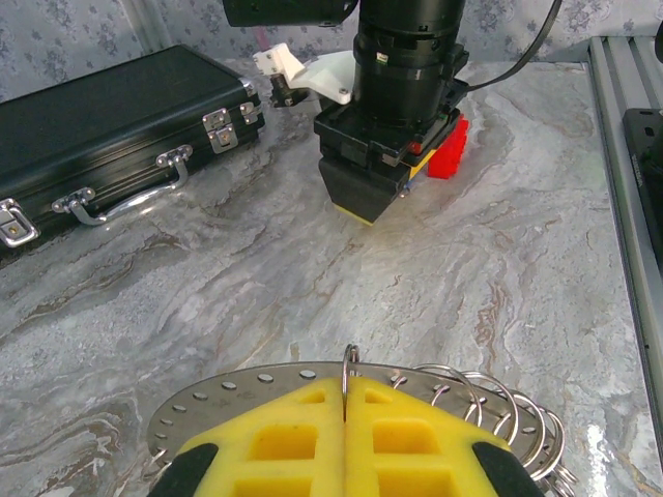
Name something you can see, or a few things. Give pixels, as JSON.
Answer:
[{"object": "keyring", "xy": [238, 388]}]

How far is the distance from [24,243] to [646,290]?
0.482 m

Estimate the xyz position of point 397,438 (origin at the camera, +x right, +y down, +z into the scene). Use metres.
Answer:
(0.011, 0.034, 0.073)

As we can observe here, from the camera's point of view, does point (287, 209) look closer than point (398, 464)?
No

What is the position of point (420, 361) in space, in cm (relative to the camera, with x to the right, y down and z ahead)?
(5.0, 6.8, 24.5)

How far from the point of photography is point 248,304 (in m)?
0.291

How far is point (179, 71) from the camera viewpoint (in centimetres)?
44.5

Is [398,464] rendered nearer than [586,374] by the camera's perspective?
Yes

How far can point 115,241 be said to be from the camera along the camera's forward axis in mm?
358

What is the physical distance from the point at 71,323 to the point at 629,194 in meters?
0.442

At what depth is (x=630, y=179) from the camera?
0.335 metres

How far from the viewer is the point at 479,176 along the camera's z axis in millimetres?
362

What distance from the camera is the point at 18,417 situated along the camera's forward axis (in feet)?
0.817

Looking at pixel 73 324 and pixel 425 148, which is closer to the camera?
pixel 425 148

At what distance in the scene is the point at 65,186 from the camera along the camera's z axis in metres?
0.345

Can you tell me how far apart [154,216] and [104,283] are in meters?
0.080

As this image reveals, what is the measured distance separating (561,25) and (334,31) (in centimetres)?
33.1

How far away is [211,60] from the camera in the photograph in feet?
1.502
